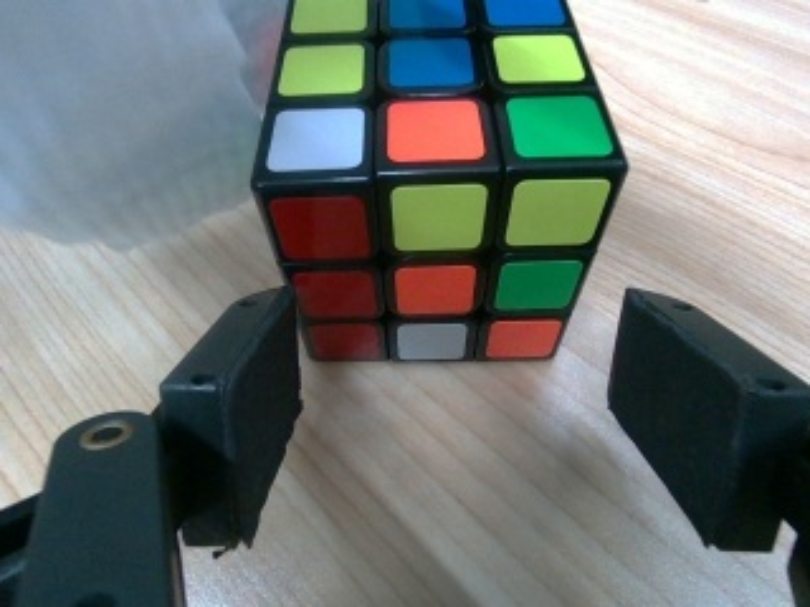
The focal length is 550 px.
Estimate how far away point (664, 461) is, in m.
0.081
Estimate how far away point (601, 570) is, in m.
0.100
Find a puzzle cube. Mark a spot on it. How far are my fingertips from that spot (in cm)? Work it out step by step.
Where the fingertips would meet: pixel (445, 335), depth ≈ 11.2 cm
Puzzle cube: pixel (436, 190), depth ≈ 7.2 cm
Forward = object depth − fingertip depth = 7.2 − 11.2 = -4.0 cm
Right of the fingertips ≈ -0.4 cm
Down from the fingertips ≈ -2.1 cm
Total distance = √(forward² + right² + down²) = √((-4.0)² + (-0.4)² + (-2.1)²) = 4.5 cm
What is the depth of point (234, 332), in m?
0.075
